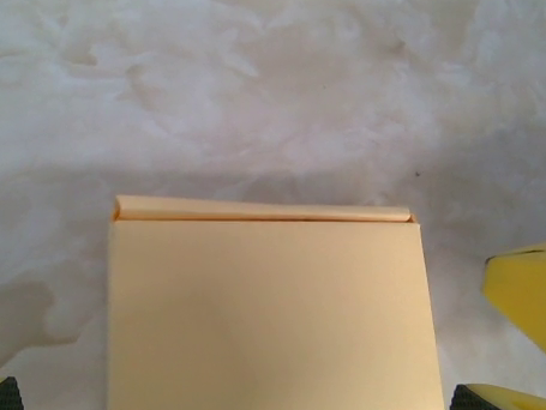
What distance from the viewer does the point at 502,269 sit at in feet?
0.56

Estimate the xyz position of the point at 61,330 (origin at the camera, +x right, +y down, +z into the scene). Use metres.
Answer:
(-0.073, 0.043, 0.156)

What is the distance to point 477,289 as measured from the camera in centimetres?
22.1

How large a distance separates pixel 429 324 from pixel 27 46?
0.18m

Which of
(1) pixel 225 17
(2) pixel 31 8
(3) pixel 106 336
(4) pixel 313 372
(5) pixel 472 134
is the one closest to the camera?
(4) pixel 313 372

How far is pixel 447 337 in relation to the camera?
0.21 m

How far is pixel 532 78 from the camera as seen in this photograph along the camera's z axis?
278 mm

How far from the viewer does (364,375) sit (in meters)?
0.14

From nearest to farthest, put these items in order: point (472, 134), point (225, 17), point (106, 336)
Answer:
point (106, 336), point (225, 17), point (472, 134)

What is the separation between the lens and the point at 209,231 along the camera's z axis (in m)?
0.14

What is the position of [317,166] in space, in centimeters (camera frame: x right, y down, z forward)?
(1.9, -1.7, 21.2)

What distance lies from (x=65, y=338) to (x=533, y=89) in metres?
0.27

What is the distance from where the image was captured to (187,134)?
195 millimetres

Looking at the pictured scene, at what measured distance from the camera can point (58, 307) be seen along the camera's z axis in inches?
6.21

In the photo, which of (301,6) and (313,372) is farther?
(301,6)

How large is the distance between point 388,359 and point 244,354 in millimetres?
46

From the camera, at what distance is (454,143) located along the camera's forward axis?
0.24 m

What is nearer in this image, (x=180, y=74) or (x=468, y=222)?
(x=180, y=74)

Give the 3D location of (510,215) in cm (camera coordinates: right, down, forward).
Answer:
(11.6, 0.5, 24.2)

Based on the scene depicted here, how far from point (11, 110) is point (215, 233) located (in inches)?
3.92

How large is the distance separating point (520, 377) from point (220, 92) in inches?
7.20

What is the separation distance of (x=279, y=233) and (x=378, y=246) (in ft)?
0.11
